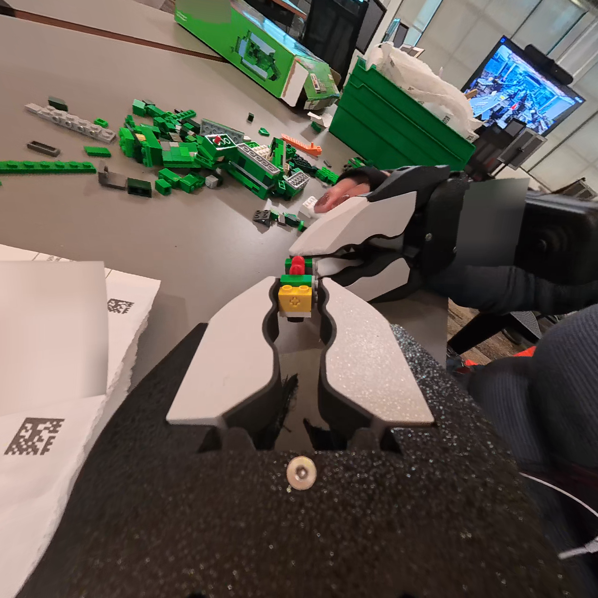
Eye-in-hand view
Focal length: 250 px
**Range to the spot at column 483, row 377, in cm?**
27.8cm

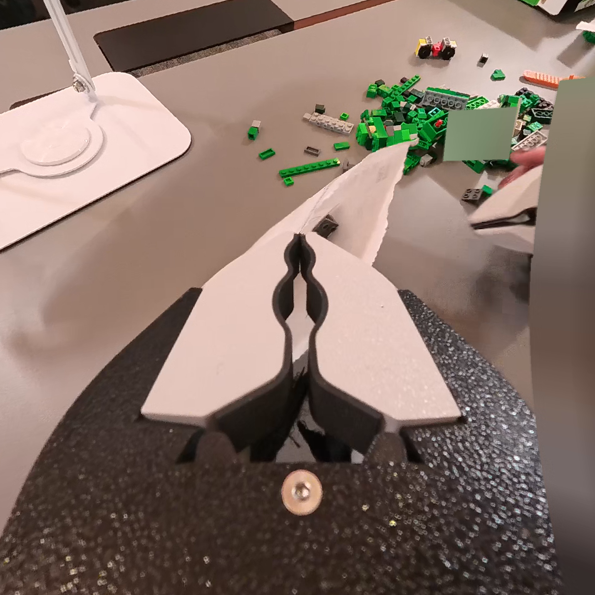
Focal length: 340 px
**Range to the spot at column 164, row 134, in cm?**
33.6cm

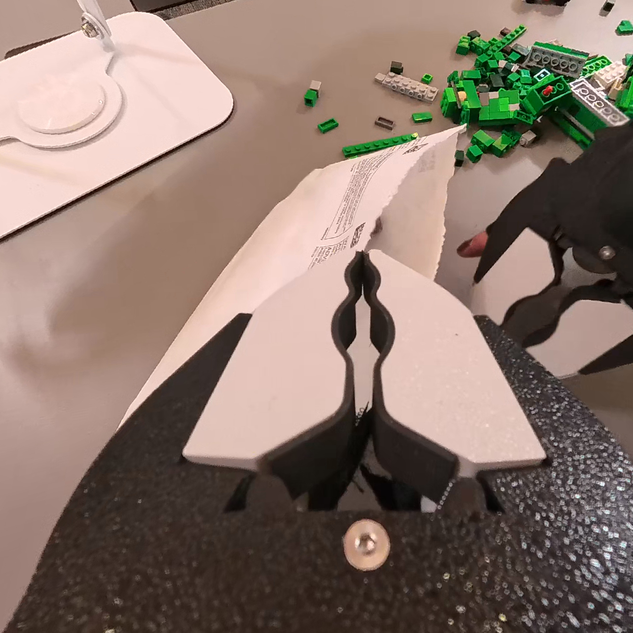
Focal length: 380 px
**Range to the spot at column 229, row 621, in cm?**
4.8cm

